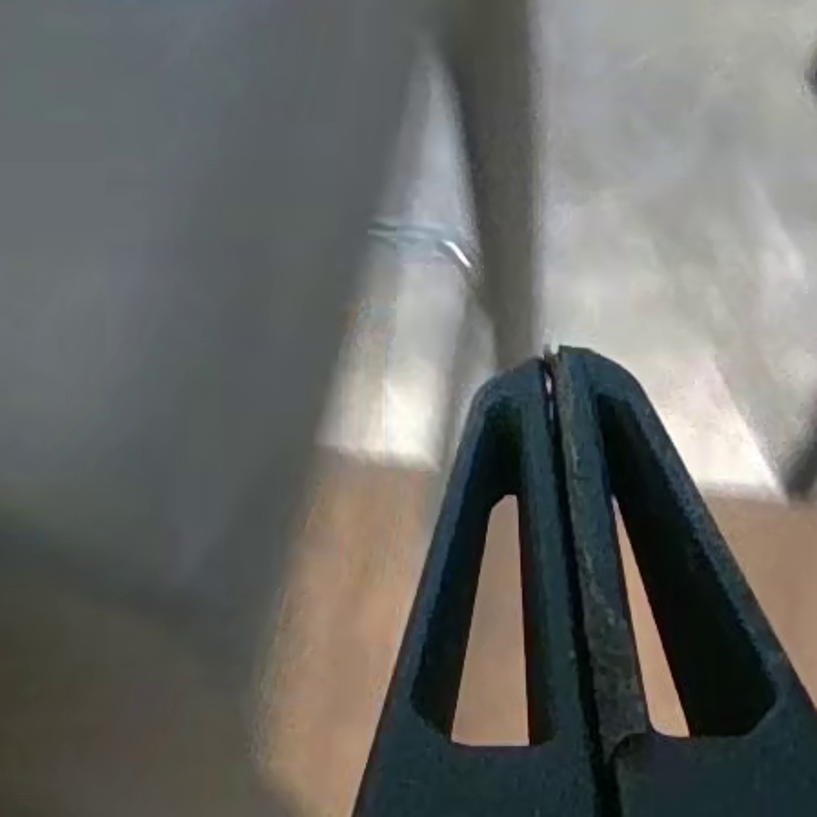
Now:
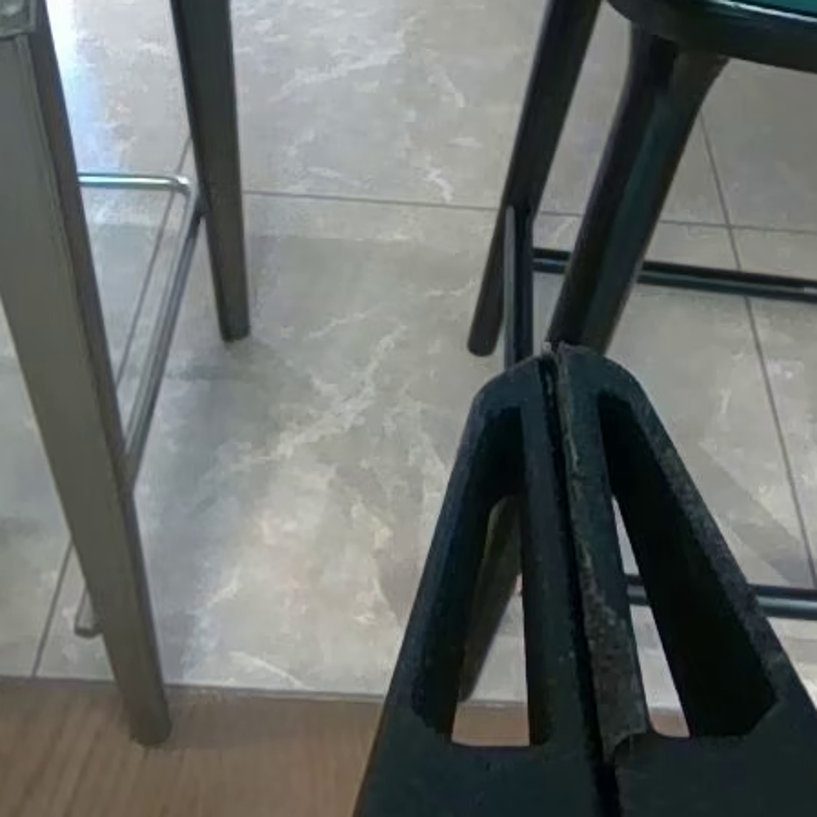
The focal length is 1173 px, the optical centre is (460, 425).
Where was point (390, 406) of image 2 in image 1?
[719, 154]
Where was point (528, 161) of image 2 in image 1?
out of view
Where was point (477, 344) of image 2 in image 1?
out of view
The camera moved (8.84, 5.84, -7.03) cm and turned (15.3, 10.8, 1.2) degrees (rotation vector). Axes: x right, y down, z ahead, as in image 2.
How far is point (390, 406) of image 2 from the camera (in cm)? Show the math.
Match in image 1: (719, 154)
Lens distortion: small
With the camera's turn undone = (719, 154) rotated by (-15.3, -10.8, -1.2) degrees = (487, 472)
Parallax in x = 487 - 390 = 97 px
Pixels from centre = 487 - 460 = 27 px
Depth = (focal length × move right - pixels from centre × move ahead) / parallax = (1173 × 8.84 - 27 × (-7.03)) / 97 = (10369.32 - (-189.81)) / 97 = 10559.13 / 97 = 108.9 cm
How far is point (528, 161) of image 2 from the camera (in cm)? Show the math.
Match in image 1: out of view, so can't triangulate
Depth by eye ≈ 94.3 cm
